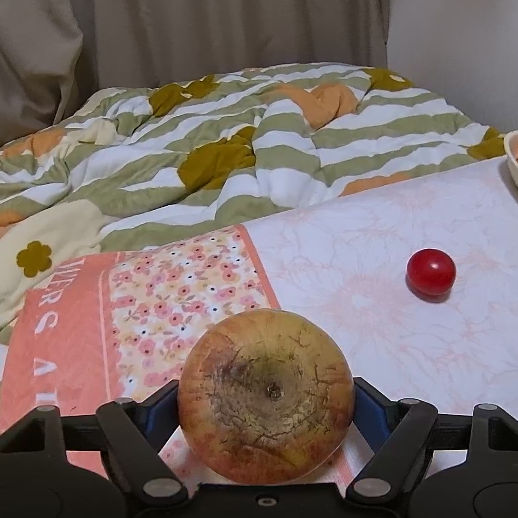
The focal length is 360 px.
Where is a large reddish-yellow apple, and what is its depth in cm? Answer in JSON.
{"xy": [267, 395], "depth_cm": 11.8}
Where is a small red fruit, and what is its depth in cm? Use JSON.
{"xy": [431, 270], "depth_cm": 20.4}
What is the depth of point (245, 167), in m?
0.578
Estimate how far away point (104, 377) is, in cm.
19.7
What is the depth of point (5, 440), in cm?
7.1
